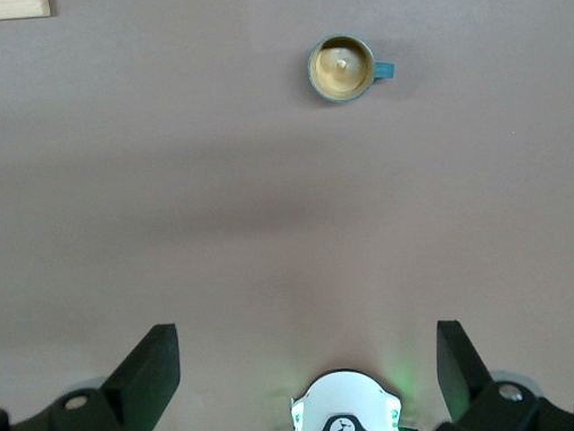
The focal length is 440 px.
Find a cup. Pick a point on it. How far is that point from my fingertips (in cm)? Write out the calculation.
Where the fingertips would meet: at (308, 330), depth ≈ 16.4 cm
Cup: at (342, 66), depth ≈ 61.7 cm
Ahead = object depth - fingertip depth = 61.7 - 16.4 = 45.3 cm
Right of the fingertips ≈ 1.9 cm
Down from the fingertips ≈ -20.5 cm
Straight-line distance = √(ahead² + right² + down²) = √(45.3² + 1.9² + (-20.5)²) = 49.8 cm
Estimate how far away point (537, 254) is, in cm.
69.0
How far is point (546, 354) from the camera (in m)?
0.74
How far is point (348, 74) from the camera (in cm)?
61.9
